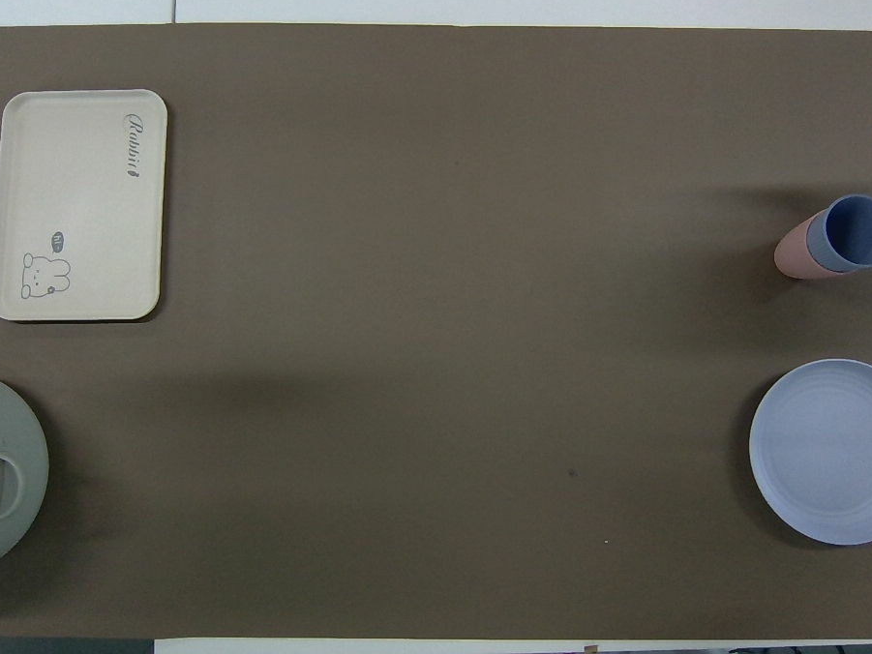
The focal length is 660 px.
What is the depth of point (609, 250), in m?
0.87
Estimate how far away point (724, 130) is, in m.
0.88
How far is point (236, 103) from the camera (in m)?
0.89
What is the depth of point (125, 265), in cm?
85.5
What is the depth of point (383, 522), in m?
0.83
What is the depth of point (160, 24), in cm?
89.6
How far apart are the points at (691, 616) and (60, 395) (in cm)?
83.8
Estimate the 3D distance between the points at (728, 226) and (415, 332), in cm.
43.4
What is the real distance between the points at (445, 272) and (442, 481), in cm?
26.7
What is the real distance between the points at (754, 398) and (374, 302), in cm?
50.2
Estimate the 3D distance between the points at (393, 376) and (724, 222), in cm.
47.9
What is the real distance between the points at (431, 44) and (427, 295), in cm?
34.3
